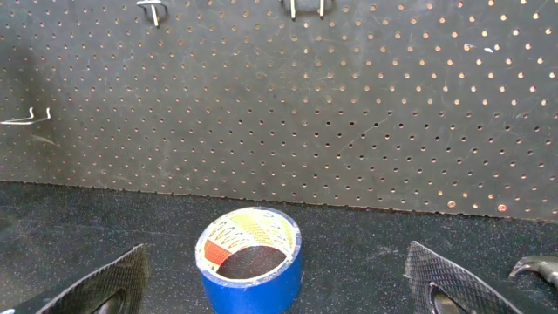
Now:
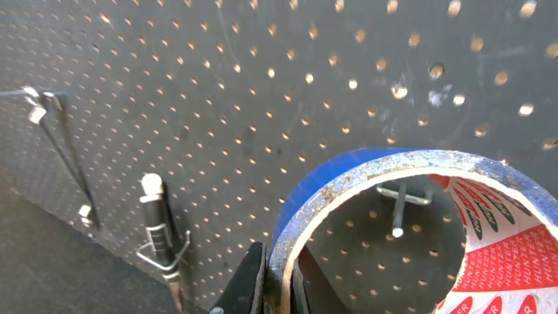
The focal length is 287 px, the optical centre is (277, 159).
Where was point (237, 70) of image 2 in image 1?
out of view
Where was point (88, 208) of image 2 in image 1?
out of view
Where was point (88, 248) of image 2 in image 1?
out of view
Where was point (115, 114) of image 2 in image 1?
out of view
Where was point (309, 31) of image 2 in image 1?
out of view
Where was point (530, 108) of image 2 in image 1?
out of view
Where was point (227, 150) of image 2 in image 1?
[66, 11]
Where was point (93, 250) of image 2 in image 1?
out of view
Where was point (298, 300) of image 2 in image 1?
on the gripper
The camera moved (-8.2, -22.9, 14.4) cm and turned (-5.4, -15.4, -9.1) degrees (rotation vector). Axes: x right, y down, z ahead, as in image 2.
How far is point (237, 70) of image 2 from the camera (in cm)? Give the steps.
Same point in image 1: out of view, so can't triangulate
Depth by eye ~ 18.7 cm
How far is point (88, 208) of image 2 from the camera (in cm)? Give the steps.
Same point in image 1: out of view, so can't triangulate
Depth by eye ~ 39.6 cm
